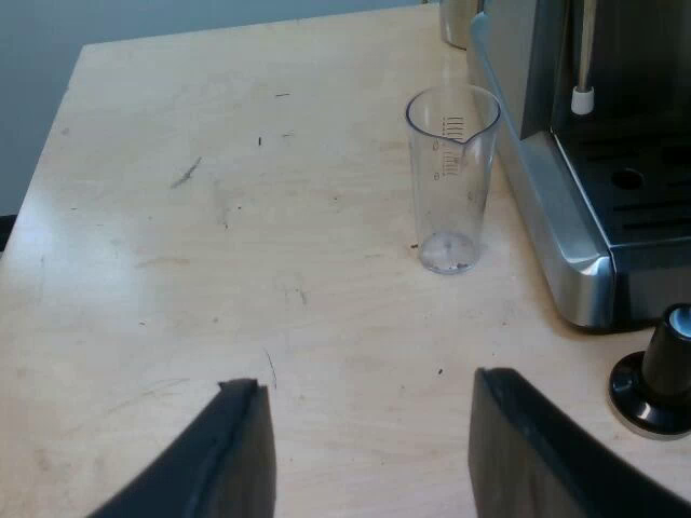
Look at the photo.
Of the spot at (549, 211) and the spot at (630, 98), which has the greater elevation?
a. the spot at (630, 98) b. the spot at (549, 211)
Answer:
a.
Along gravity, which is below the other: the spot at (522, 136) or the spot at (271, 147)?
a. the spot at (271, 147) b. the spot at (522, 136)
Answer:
a.
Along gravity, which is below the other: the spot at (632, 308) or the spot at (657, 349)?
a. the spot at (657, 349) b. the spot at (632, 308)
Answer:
b.
